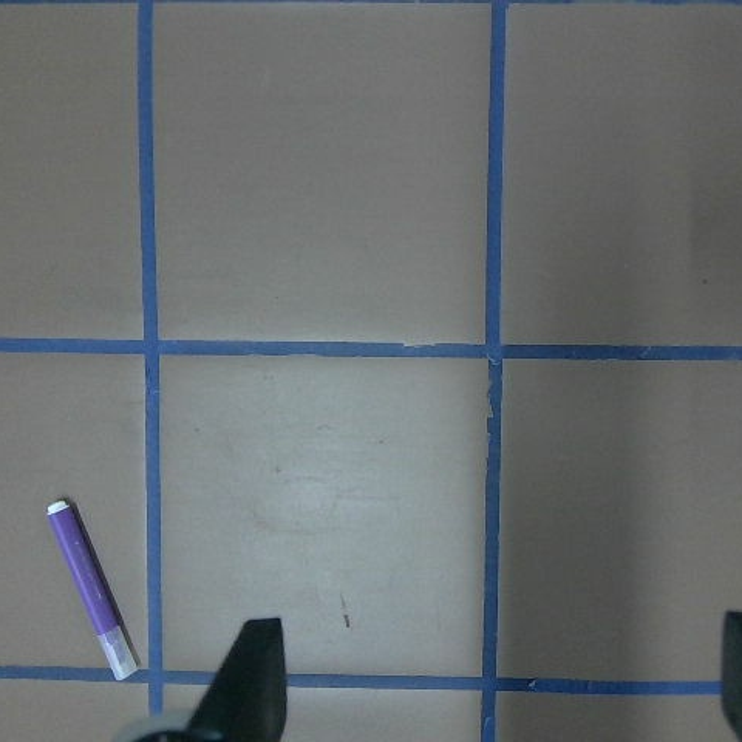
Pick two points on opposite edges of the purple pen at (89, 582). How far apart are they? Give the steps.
Real size ≈ 13.4 cm
Edges: (56, 501), (128, 674)
Size in the image = √((128 - 56)² + (674 - 501)²) = 187 px
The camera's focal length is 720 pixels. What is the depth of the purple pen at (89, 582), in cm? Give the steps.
Distance from the camera = focal length · real size / size in the image = 720 · 13.4 / 187 = 51.6 cm
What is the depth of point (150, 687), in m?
0.522
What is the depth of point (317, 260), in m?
0.500
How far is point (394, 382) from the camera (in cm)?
50.4
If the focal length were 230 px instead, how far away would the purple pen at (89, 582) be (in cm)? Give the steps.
Distance from the camera = focal length · real size / size in the image = 230 · 13.4 / 187 = 16.5 cm
